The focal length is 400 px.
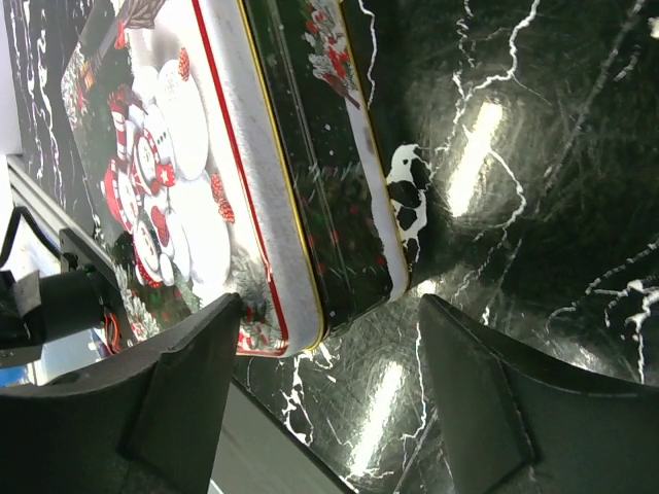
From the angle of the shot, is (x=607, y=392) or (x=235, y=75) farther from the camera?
(x=235, y=75)

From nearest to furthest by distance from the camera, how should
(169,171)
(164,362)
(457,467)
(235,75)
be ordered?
(164,362), (457,467), (235,75), (169,171)

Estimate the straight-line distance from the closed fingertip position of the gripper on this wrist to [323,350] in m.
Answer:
0.091

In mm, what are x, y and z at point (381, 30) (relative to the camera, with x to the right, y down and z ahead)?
(20, -92, 166)

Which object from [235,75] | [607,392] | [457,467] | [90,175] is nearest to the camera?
[607,392]

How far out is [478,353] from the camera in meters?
0.090

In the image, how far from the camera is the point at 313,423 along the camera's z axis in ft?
0.829

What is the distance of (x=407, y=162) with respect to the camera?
17.2cm

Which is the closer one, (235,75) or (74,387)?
(74,387)

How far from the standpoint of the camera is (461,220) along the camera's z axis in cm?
16.2

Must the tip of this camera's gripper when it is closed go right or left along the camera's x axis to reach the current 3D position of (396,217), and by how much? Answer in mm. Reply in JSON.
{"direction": "right", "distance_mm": 30}

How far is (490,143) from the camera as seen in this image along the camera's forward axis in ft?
0.489

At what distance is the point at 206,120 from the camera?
140 millimetres

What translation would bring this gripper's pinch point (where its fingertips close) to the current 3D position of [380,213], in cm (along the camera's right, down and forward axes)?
(2.1, -3.5, 1.6)

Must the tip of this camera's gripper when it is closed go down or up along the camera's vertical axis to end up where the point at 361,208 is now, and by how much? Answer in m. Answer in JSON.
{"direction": "up", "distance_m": 0.036}

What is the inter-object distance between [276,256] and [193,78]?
0.069 meters

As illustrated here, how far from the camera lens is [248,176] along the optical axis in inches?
5.15

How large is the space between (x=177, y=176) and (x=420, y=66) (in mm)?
107

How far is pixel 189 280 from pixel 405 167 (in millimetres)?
105

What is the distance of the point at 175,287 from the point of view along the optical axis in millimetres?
187

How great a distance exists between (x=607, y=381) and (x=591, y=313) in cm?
8.1

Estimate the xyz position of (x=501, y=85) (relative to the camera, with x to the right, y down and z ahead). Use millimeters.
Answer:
(60, -59, 142)

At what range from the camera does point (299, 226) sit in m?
0.136

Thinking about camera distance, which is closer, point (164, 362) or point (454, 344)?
point (164, 362)

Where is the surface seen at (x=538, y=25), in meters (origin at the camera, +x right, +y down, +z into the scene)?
(0.067, -0.074, 0.131)

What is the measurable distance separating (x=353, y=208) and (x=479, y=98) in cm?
6.1

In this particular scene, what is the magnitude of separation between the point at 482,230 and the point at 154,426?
0.426 ft
